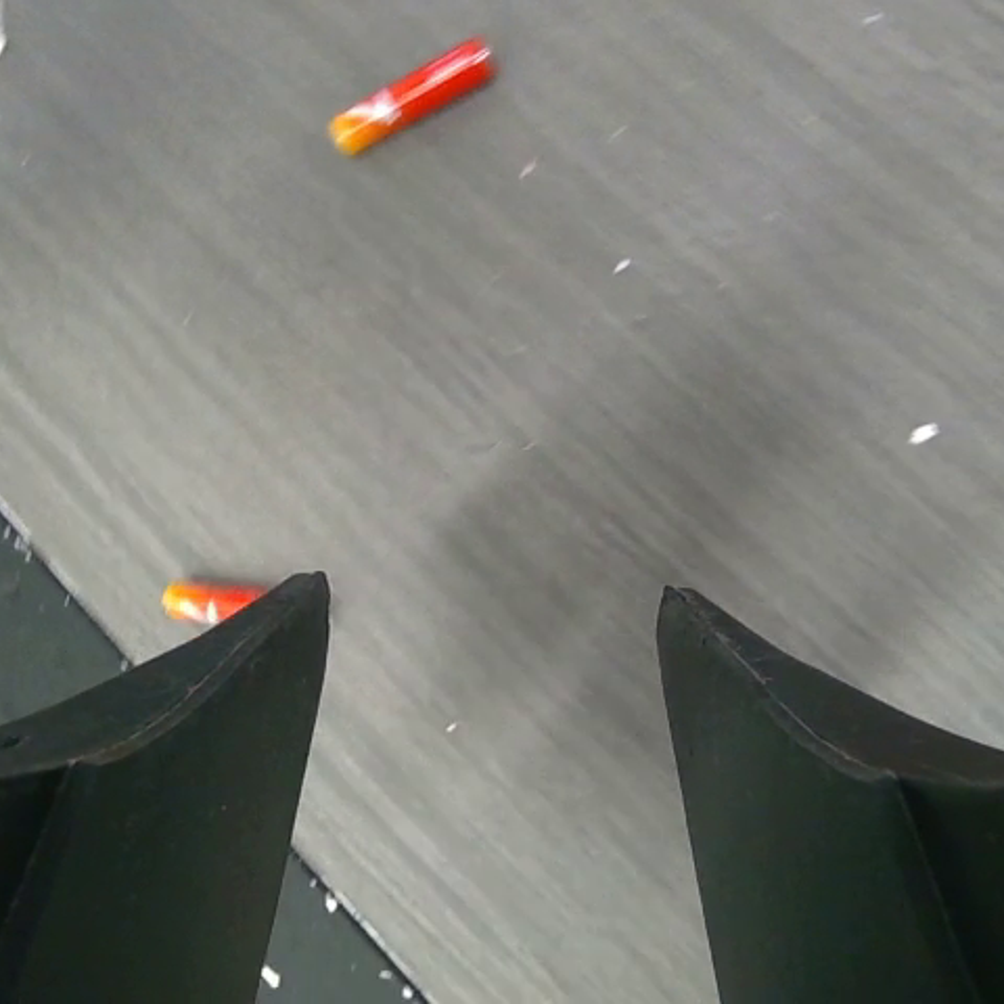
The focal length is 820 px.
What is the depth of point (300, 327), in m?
0.22
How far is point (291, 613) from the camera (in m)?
0.12
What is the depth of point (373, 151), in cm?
21.3
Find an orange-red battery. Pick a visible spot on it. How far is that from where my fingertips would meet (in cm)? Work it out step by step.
Where the fingertips would meet: at (489, 600), depth ~ 14.9 cm
Orange-red battery: at (457, 72), depth ~ 19.8 cm
Forward = object depth - fingertip depth = 19.8 - 14.9 = 4.9 cm
Right of the fingertips ~ -0.9 cm
Down from the fingertips ~ -12.3 cm
Total distance = sqrt(forward**2 + right**2 + down**2) = sqrt(4.9**2 + (-0.9)**2 + (-12.3)**2) = 13.3 cm
